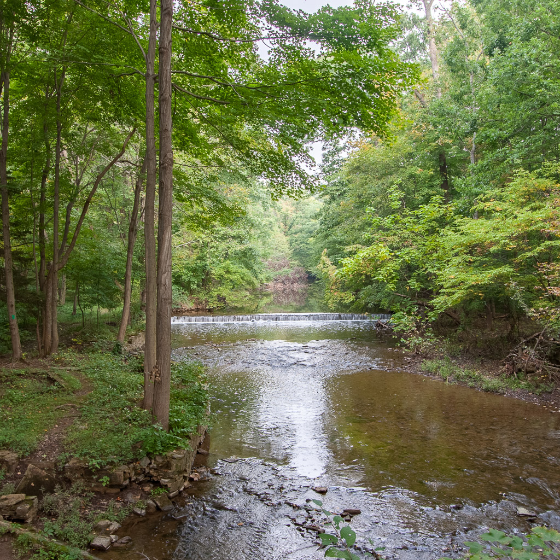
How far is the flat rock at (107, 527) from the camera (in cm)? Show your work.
Edges: (94, 528), (120, 526)
Real span ≈ 28.7 cm
Apparent span = √((120 - 94)² + (528 - 526)²) = 26 px
Focal length ≈ 400 px
Depth = focal length · real span / apparent span = 400 · 28.7 / 26 = 441.5 cm
